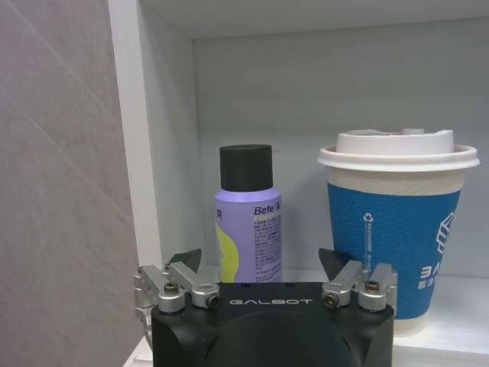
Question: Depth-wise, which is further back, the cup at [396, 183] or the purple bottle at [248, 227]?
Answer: The purple bottle

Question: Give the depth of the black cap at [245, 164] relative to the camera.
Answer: 18.4 cm

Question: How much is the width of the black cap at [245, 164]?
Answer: 3.2 cm

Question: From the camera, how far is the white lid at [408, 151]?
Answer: 15.8 cm

